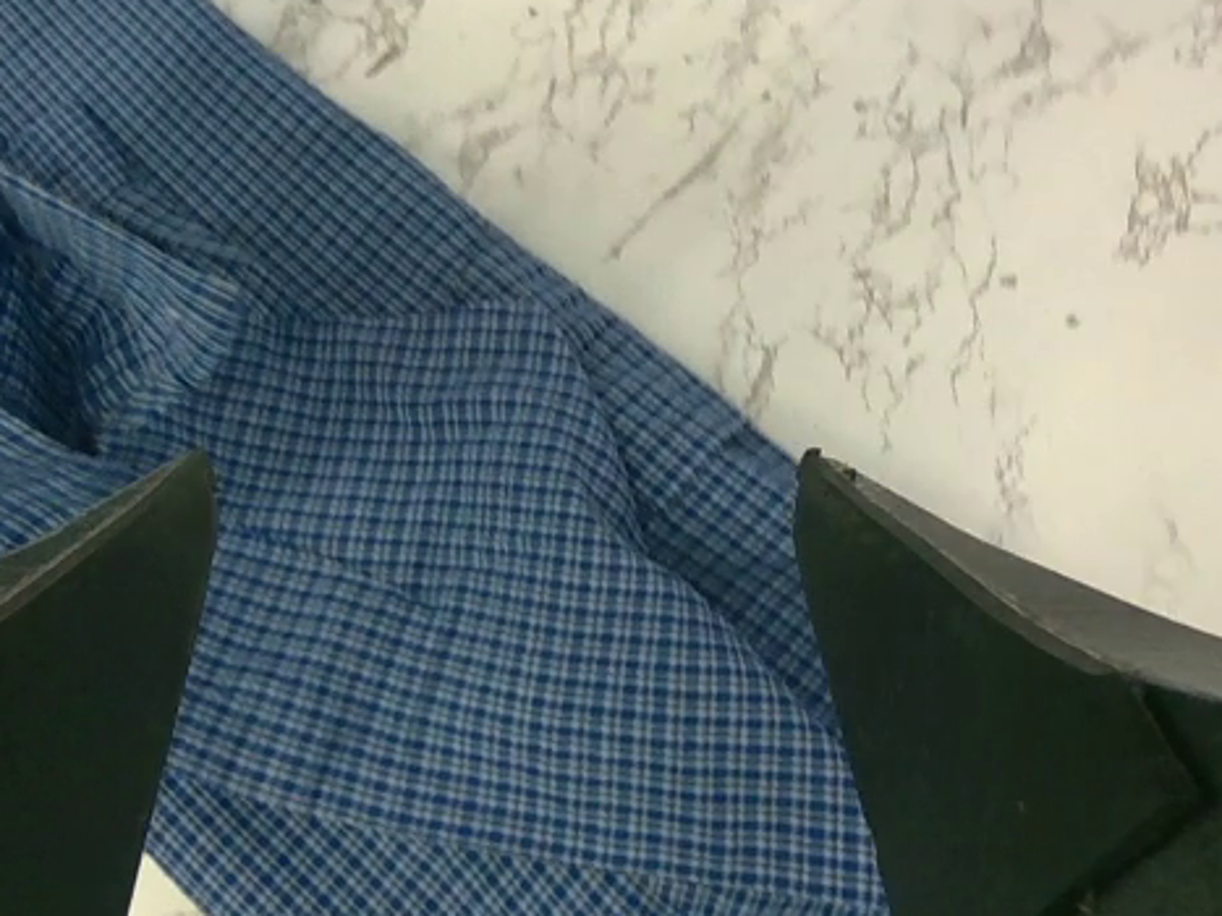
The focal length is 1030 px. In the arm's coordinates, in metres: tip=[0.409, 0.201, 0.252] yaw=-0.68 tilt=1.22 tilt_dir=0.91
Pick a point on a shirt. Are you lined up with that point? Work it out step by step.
Shirt: at (472, 579)
Going straight down, the gripper lands at: (547, 613)
Gap right in the picture ≈ -0.026 m
Gap up in the picture ≈ 0.013 m
Picture right, in the arm's axes = (cos(yaw), sin(yaw)) = (cos(-0.68), sin(-0.68)) = (0.778, -0.629)
Picture up, in the arm's axes = (-sin(yaw), cos(yaw)) = (0.629, 0.778)
Move = gap right * picture right + gap up * picture up = -0.026 * (0.778, -0.629) + 0.013 * (0.629, 0.778) = (-0.012, 0.026) m
Goal = tip + move = (0.409, 0.201) + (-0.012, 0.026) = (0.397, 0.227) m
Length of the move = sqrt((-0.012)^2 + 0.026^2) = 0.029 m
Lined up (within 0.02 m)? 0.029 >= 0.02, so no
